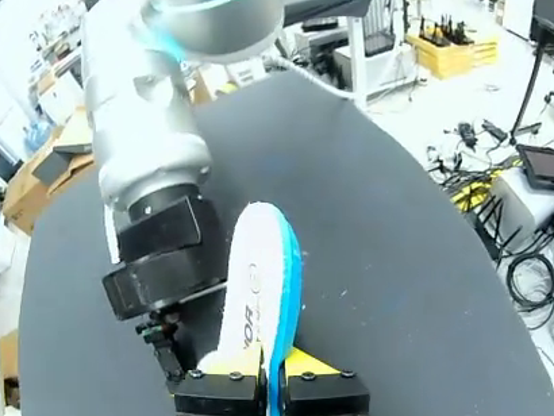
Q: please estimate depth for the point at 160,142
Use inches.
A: 7.2 in
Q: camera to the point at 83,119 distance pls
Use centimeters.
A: 113.8 cm
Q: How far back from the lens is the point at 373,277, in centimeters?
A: 25.1 cm
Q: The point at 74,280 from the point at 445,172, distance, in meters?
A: 1.437 m
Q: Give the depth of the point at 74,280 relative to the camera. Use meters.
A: 0.347 m
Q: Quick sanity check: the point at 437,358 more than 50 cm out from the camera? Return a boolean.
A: False
